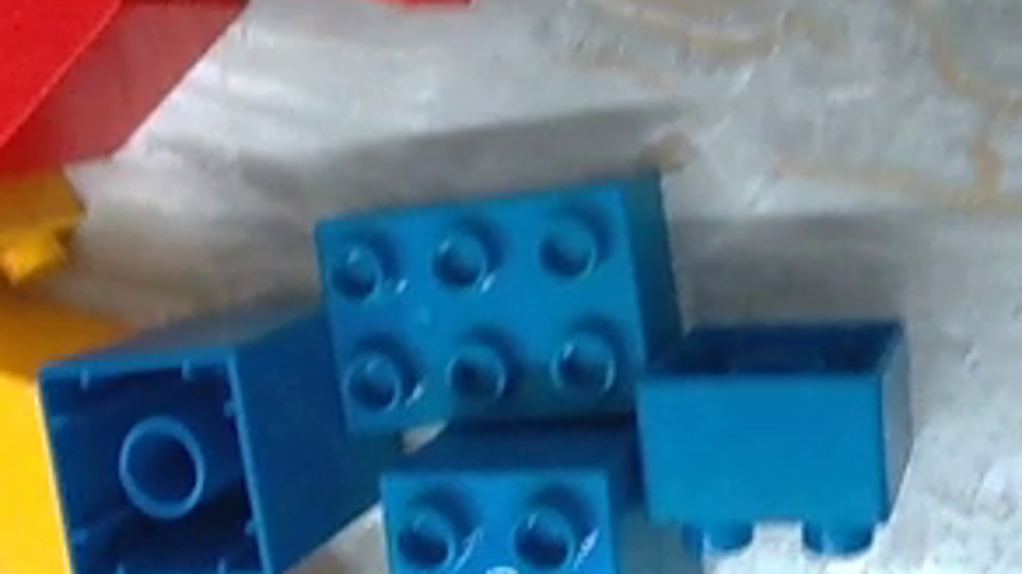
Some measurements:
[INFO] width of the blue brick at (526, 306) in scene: 3.1 centimetres.
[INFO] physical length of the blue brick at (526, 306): 4.9 centimetres.
